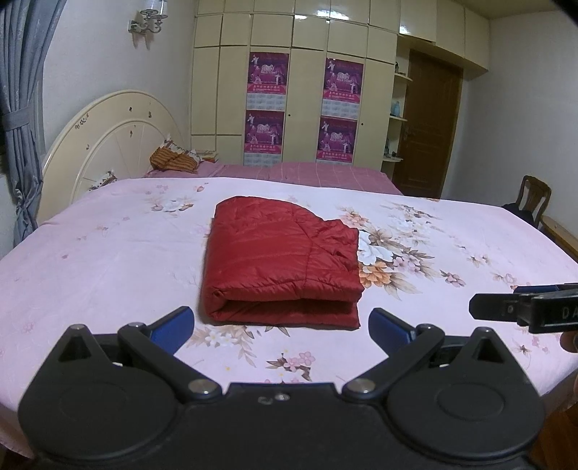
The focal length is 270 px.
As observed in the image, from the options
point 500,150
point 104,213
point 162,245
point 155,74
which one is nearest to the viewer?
point 162,245

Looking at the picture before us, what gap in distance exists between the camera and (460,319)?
387 millimetres

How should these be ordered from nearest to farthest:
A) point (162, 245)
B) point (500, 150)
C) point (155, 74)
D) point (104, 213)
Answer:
point (162, 245), point (104, 213), point (155, 74), point (500, 150)

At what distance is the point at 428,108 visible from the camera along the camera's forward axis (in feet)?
9.305

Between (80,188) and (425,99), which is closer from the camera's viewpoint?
(80,188)

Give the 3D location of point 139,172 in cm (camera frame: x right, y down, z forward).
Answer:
(-100.2, -48.4, 161.8)

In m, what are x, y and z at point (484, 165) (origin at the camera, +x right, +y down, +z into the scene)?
(2.420, -0.948, 2.536)

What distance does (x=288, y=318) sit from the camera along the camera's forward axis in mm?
359

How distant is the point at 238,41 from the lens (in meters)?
2.125

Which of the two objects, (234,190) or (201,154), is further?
(201,154)

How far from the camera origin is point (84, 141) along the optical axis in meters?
0.992

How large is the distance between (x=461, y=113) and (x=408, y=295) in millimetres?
3729

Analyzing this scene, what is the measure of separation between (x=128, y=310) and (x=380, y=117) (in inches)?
113.74

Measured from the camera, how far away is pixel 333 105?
8.155 ft

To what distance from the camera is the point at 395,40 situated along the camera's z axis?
2.052m

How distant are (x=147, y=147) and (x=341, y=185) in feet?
4.666

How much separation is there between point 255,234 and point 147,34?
6.478 ft

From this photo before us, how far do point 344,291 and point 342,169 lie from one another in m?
2.075

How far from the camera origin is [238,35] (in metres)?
2.090

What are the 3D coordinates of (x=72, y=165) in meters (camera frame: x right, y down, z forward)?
(-1.001, -0.370, 0.940)

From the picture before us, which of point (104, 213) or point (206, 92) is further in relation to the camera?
point (206, 92)

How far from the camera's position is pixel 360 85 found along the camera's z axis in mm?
2360

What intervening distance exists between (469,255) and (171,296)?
68.8 cm
